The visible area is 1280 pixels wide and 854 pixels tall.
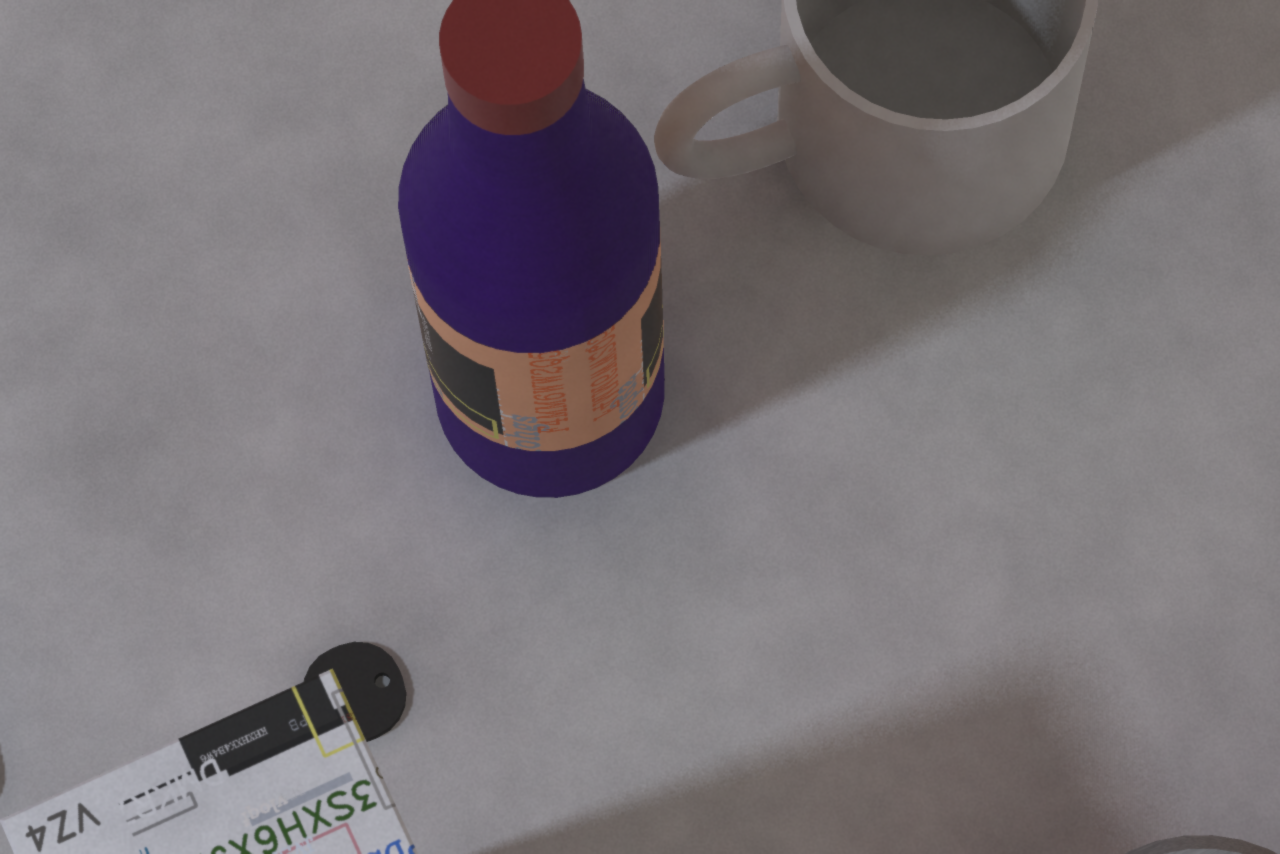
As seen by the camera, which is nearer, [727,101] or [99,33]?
[727,101]

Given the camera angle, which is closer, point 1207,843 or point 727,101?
point 1207,843

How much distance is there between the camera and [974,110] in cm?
114.3

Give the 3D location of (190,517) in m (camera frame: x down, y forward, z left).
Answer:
(0.023, 1.116, 0.116)

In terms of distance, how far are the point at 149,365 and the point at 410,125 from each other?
0.095m

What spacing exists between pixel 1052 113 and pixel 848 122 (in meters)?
0.052

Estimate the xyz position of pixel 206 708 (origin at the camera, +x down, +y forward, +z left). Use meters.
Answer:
(0.072, 1.100, 0.110)

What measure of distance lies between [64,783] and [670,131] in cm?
22.5

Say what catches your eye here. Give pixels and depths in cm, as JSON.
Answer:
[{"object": "mug", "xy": [887, 152], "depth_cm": 107.1}]

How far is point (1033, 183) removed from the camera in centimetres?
111.4

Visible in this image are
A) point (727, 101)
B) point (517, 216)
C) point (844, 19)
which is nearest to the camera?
point (517, 216)

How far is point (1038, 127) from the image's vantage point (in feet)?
3.521

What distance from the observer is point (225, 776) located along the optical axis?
88.2 cm

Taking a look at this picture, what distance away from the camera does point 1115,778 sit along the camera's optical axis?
109.1 centimetres

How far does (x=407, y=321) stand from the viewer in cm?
113.1

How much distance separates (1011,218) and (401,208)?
0.204 meters

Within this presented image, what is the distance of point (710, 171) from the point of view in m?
1.111

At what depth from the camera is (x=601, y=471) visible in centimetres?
110.6
